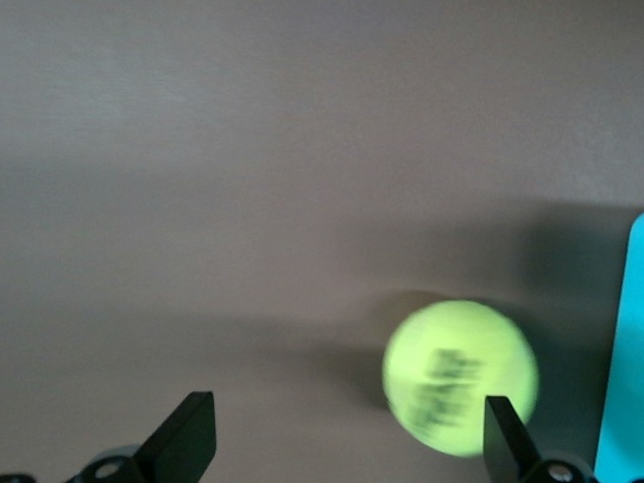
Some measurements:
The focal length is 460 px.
How far off is the tennis ball from the hand's fingertips? I need it in m.
0.061 m in a straight line.
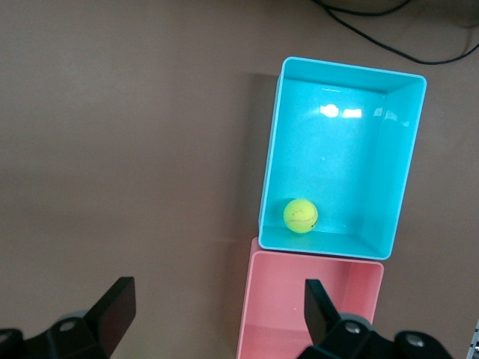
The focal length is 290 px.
How far off is the fuzzy yellow-green tennis ball from the hand's fingertips? I need it in m.
0.410 m in a straight line.
